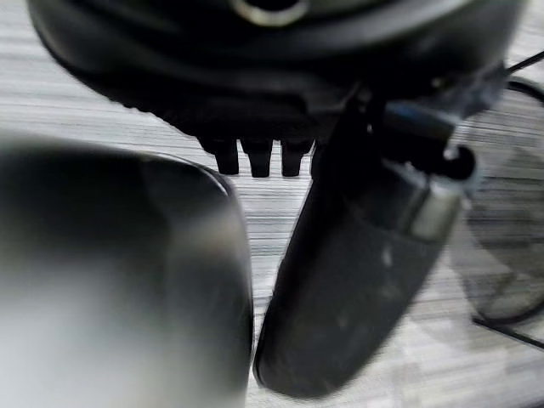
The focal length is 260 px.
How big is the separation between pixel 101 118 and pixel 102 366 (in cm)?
59.9

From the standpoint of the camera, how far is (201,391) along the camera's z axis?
85 millimetres

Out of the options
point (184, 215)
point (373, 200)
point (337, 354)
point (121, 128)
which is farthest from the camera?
point (121, 128)

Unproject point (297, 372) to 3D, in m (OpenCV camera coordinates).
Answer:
(0.004, 0.052, 0.086)

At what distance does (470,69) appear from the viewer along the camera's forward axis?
4.2 centimetres

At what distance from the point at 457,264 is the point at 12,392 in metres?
0.86

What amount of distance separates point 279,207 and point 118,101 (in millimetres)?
545

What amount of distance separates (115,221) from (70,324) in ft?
0.12

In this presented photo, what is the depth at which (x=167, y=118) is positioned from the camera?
0.08 meters

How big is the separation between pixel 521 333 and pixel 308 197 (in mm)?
1098

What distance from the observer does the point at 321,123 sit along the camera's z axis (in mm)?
68

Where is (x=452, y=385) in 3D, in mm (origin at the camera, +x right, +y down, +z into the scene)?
(480, 487, 733)

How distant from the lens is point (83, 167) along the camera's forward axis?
0.329ft

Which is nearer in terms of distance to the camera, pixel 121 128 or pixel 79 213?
pixel 79 213

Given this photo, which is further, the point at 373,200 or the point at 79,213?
the point at 79,213

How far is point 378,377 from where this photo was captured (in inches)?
26.53

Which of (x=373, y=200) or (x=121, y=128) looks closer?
(x=373, y=200)

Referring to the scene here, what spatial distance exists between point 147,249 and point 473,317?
0.93 meters

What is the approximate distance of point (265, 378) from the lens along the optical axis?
9.7cm

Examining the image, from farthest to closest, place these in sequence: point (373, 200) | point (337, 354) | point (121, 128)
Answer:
1. point (121, 128)
2. point (337, 354)
3. point (373, 200)

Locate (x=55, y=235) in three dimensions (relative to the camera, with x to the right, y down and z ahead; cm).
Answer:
(-7.6, 0.7, 8.6)

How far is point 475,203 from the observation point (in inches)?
28.60

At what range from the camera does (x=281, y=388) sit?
0.10 meters
